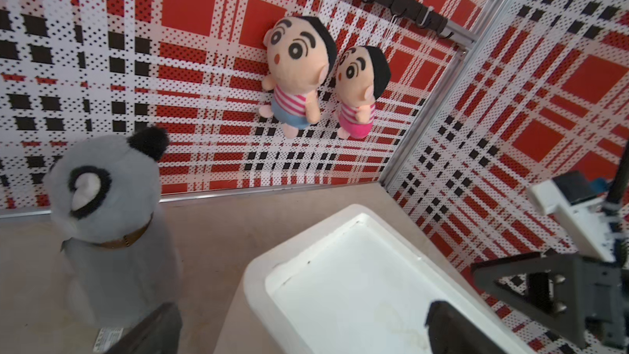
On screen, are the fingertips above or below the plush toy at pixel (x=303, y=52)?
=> Below.
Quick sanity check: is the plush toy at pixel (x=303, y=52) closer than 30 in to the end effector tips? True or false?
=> True.
